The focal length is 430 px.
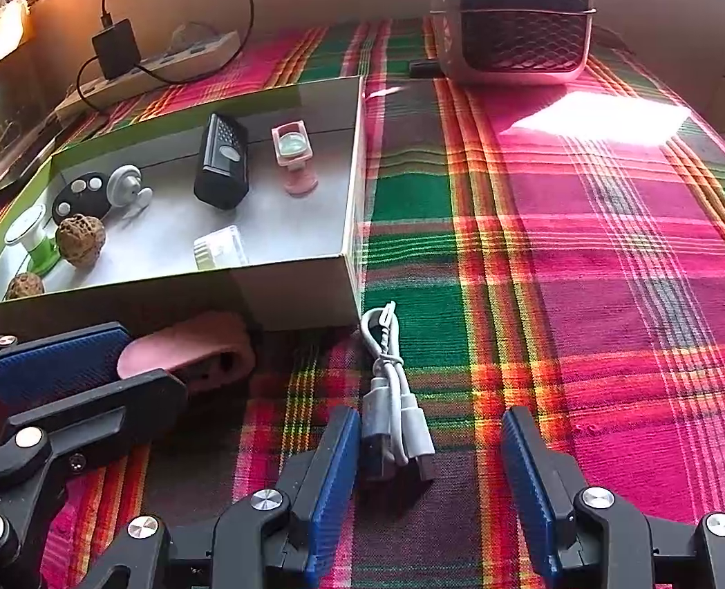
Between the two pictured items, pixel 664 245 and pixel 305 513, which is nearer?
pixel 305 513

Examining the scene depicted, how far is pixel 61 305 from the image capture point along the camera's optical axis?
0.144m

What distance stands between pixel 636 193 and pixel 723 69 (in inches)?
19.44

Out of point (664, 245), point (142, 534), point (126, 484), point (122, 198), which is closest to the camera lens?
point (142, 534)

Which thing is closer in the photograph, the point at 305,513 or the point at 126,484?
the point at 305,513

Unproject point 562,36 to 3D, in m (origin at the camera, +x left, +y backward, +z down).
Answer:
(-0.131, -0.233, -0.183)

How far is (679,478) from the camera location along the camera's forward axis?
0.097 metres

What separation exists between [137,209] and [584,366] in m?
0.246

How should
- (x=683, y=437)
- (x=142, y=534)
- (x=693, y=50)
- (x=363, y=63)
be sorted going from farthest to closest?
1. (x=693, y=50)
2. (x=363, y=63)
3. (x=683, y=437)
4. (x=142, y=534)

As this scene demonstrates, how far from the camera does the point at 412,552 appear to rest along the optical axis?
0.334ft

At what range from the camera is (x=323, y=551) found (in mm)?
73

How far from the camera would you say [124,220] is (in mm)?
225

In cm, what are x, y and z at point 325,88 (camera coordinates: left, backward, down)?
(2.4, -22.3, -11.7)

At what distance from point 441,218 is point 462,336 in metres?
0.064

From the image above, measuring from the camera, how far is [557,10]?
0.218 m

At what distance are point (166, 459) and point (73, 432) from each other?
0.179 feet

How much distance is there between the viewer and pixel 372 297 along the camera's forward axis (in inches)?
6.35

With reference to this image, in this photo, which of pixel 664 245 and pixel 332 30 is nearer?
pixel 664 245

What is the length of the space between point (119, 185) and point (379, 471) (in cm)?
21.5

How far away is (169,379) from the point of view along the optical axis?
0.346 ft

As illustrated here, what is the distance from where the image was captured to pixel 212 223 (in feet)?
0.674

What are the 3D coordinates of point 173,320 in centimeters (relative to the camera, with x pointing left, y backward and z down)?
(7.1, -14.9, 0.9)

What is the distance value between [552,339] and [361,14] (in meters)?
0.482
